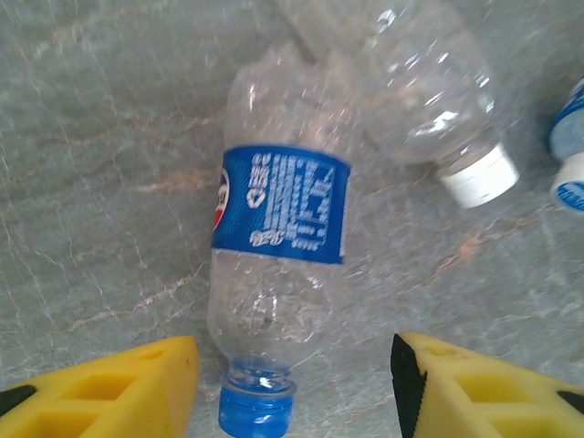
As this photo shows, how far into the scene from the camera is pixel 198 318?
17.0 cm

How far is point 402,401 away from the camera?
0.09 m

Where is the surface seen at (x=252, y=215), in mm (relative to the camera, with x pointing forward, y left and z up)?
(130, 13, 1)

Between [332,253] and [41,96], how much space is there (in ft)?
0.51

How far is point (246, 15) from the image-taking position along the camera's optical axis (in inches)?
7.93

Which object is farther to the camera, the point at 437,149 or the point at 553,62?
the point at 553,62

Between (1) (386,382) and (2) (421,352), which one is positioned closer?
(2) (421,352)

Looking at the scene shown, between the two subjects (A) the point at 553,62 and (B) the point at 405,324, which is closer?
(B) the point at 405,324

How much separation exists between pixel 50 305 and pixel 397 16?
19.9cm

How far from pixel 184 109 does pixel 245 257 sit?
0.321 ft

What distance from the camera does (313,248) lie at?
5.21 inches

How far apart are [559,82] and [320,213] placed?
0.23m

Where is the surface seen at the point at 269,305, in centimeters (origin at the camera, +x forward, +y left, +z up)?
(12.9, 0.6, -3.1)

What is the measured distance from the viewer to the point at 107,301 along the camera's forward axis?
0.16 m

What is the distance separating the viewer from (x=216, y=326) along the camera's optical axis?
0.437 feet

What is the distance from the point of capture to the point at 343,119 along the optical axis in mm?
147

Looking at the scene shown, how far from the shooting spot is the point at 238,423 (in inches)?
5.33

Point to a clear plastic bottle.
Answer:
(278,265)
